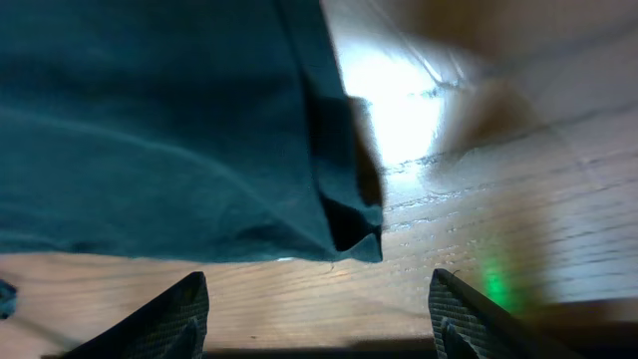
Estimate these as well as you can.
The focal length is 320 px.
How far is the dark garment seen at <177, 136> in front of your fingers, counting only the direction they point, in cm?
Around 3.7 cm
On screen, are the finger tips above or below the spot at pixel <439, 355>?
Above
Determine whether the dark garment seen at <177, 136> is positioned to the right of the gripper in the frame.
Nope
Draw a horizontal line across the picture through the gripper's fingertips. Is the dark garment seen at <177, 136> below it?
Nope
